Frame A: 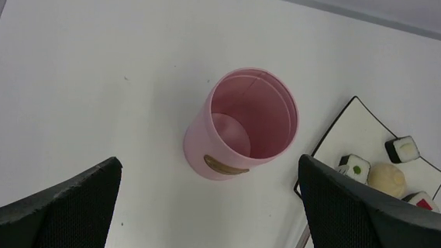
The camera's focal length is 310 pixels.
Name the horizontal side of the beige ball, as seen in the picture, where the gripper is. Left
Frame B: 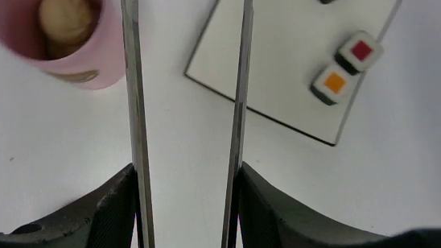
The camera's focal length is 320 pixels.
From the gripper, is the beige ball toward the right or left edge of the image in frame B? Left
